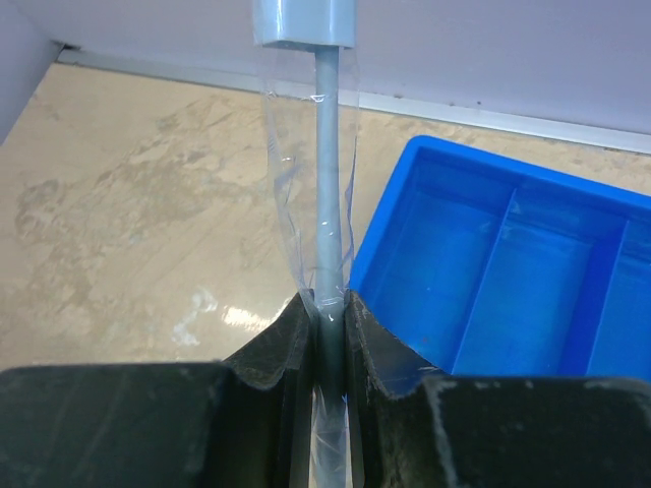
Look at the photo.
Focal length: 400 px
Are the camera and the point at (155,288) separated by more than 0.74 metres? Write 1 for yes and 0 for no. 0
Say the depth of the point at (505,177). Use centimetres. It's about 31.6 centimetres away.
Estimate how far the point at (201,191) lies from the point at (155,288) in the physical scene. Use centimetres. Around 11.4 centimetres, point to point.
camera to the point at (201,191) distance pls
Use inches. About 17.3 inches.
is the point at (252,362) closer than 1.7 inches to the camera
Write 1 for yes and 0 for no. 0
